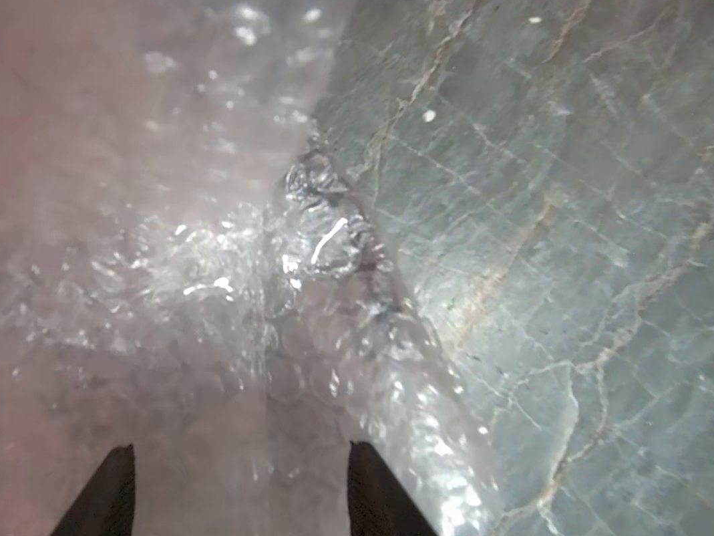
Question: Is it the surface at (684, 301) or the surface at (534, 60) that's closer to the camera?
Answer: the surface at (534, 60)

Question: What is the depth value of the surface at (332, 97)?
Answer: 12.1cm

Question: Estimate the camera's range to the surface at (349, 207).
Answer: 12.3cm

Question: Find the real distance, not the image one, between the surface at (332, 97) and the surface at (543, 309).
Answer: 8.1cm

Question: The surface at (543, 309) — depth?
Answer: 14.5cm

